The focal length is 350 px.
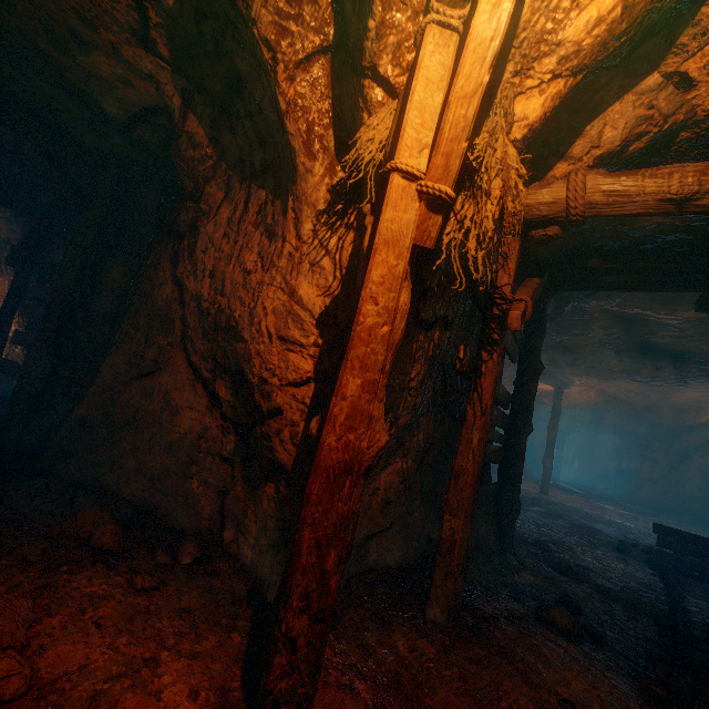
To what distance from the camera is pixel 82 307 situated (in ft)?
17.5

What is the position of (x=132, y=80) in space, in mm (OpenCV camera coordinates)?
(-2456, -3032, 3920)

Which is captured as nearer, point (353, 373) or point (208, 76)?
point (353, 373)

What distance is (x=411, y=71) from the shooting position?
2393mm

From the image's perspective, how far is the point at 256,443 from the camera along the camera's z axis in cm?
327

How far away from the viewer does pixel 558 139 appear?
3080mm

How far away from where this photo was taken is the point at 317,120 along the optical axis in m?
2.98

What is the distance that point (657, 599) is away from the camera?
188 inches

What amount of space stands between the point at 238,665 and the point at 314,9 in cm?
442

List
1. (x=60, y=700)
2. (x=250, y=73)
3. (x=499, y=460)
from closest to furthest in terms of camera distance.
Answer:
(x=60, y=700) → (x=250, y=73) → (x=499, y=460)

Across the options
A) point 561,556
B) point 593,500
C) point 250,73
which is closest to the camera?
point 250,73

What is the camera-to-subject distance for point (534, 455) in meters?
24.7

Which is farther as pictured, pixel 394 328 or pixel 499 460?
pixel 499 460

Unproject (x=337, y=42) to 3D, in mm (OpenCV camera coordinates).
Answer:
(-132, -2402, 2730)

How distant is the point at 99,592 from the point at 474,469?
9.61ft

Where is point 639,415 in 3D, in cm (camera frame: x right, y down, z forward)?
(1706, 368, 2120)

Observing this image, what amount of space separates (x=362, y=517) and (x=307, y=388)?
66.4 inches

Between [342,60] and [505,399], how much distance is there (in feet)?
14.0

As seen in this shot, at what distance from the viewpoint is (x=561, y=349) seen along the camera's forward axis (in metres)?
10.6

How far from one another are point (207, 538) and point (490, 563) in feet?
11.5

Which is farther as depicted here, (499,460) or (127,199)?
(127,199)

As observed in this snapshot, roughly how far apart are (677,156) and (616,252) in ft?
6.32

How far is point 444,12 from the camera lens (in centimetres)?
213
